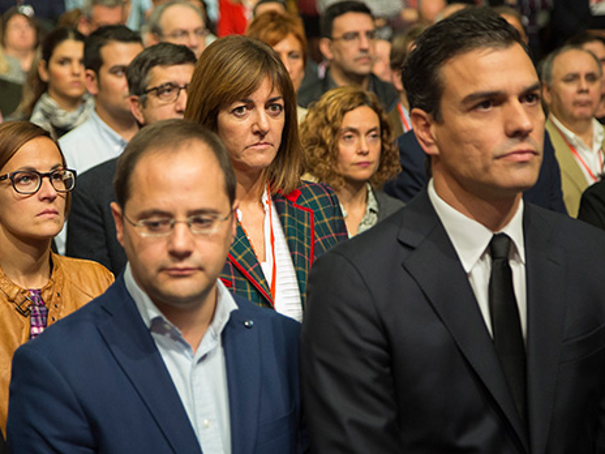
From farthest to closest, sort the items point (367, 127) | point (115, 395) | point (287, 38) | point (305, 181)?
point (287, 38) > point (367, 127) > point (305, 181) > point (115, 395)

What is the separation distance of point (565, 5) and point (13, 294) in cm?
679

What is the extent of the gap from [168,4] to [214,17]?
10.2 ft

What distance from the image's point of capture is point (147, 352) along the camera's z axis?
1.91m

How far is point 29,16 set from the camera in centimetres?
837

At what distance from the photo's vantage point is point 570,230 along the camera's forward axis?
2.18 meters

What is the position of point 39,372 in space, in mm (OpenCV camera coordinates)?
(-521, 288, 1857)

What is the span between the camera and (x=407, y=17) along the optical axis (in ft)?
28.2

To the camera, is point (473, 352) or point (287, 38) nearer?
point (473, 352)

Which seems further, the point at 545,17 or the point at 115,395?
the point at 545,17

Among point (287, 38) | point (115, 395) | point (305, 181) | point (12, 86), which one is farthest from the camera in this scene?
point (12, 86)

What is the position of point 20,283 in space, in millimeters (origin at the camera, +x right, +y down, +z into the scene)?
(-858, 172, 2845)

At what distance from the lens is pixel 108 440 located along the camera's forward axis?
72.6 inches

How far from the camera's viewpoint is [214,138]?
6.57 ft

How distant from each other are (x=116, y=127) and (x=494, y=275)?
3.22 m

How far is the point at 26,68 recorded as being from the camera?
8138mm

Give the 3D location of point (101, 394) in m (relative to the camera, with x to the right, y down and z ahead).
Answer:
(-0.40, 0.33, 1.86)

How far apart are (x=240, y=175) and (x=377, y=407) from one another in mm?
1106

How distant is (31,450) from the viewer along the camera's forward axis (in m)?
1.86

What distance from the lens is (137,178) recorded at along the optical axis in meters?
1.91

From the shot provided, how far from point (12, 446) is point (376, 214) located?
2.72 meters

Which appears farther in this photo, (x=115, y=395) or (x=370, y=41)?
(x=370, y=41)

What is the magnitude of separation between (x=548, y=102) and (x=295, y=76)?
1.54 m
